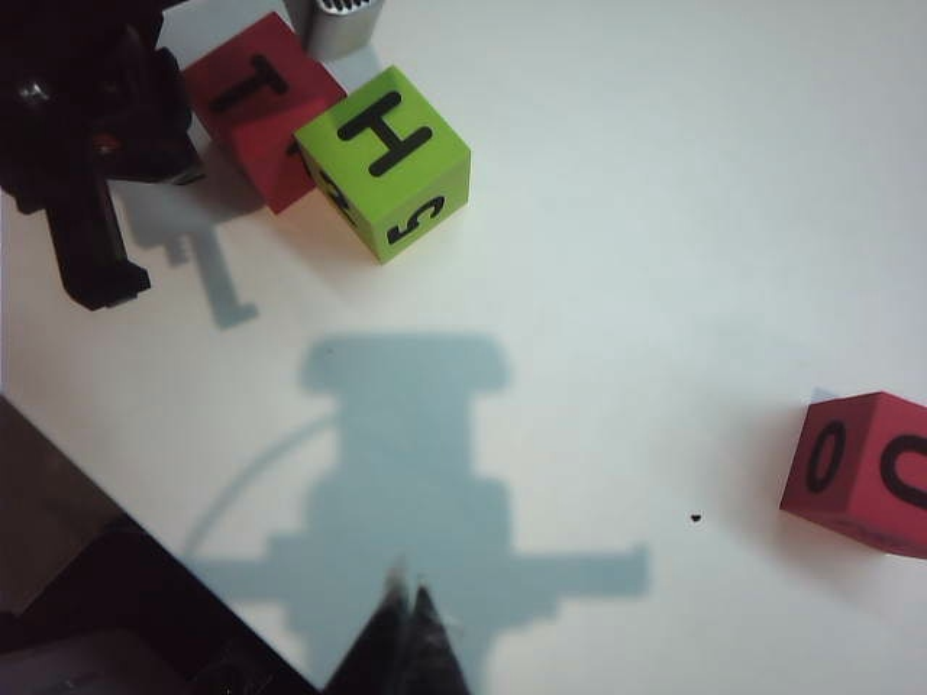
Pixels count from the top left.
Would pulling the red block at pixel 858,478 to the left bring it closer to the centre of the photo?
Yes.
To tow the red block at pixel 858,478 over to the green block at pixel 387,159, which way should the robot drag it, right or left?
Left.
